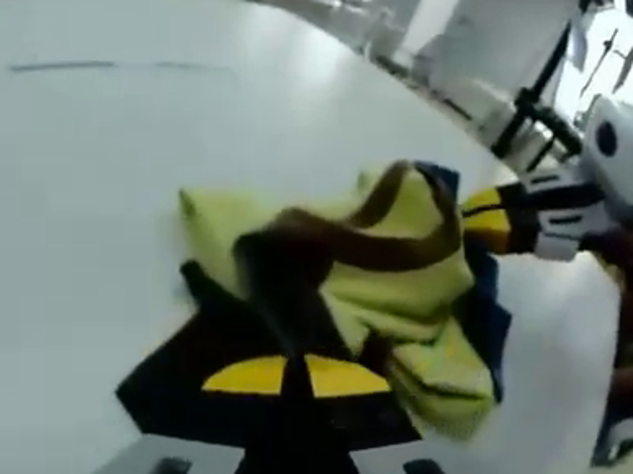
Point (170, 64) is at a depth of 0.34 metres.
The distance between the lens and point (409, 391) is 0.16 metres.
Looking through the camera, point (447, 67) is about 4.25 metres away.
